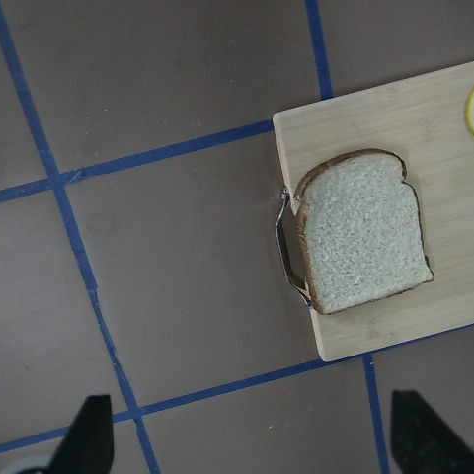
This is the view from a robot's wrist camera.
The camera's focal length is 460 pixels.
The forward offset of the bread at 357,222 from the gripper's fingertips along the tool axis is 23cm.
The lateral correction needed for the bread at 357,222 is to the right.
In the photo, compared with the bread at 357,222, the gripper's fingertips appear lower.
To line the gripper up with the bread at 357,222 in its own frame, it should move 11cm right and 4cm up.
